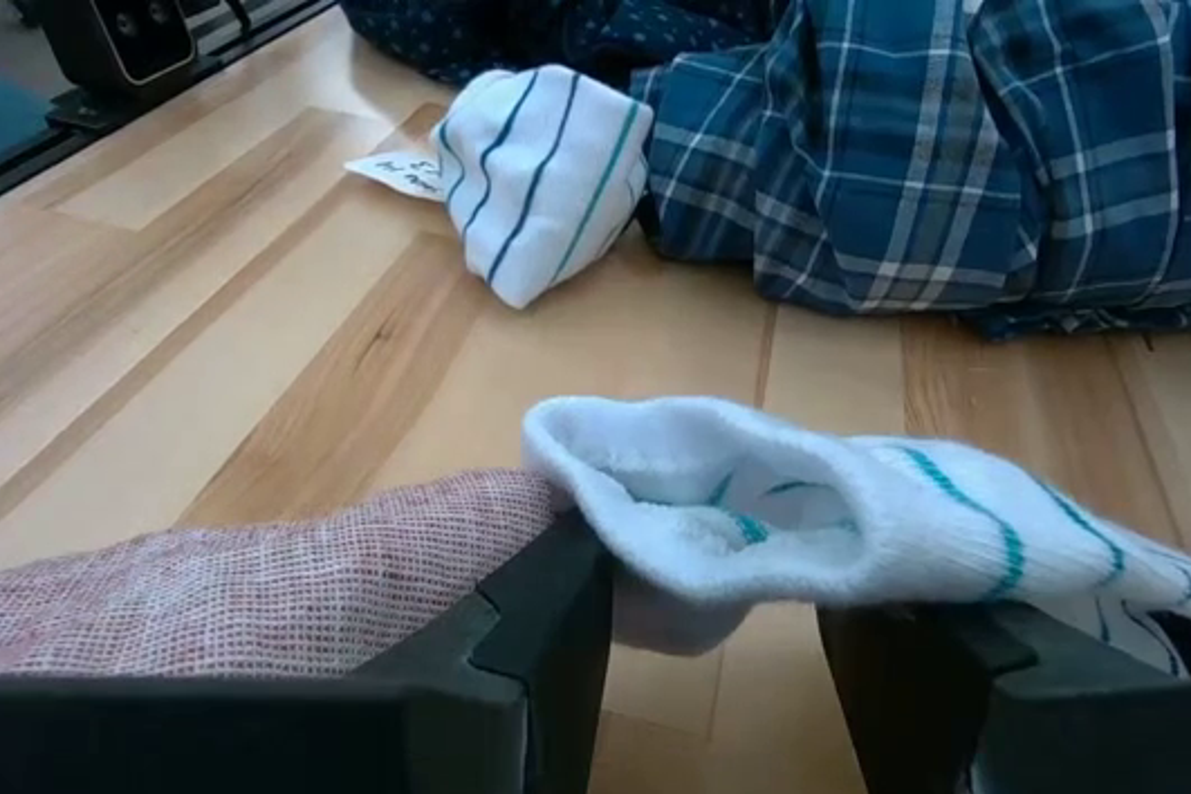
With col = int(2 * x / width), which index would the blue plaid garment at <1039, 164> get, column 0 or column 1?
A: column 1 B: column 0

A

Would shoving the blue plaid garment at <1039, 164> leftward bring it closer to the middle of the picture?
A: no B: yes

B

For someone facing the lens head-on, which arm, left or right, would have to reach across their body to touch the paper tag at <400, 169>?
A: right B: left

B

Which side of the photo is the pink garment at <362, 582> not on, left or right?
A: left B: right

B

